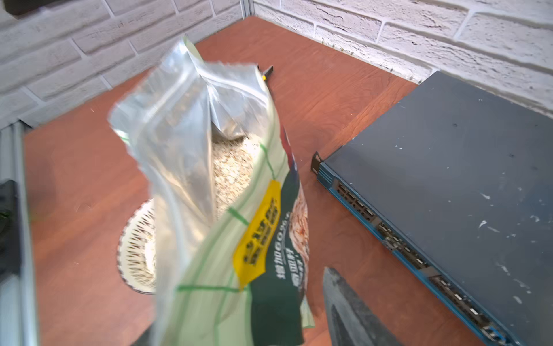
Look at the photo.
the spot at pixel column 212, row 270 camera range (millimeters)	62
the spot at pixel column 155, row 40 or the spot at pixel column 399, row 273 nearer camera	spot at pixel column 399, row 273
the spot at pixel column 387, row 82 z distance from camera (millimeters)	421
the spot at pixel column 49, row 261-the spot at pixel column 84, row 54 closer to camera	spot at pixel column 49, row 261
depth of the spot at pixel column 130, row 50 (millimeters)	562
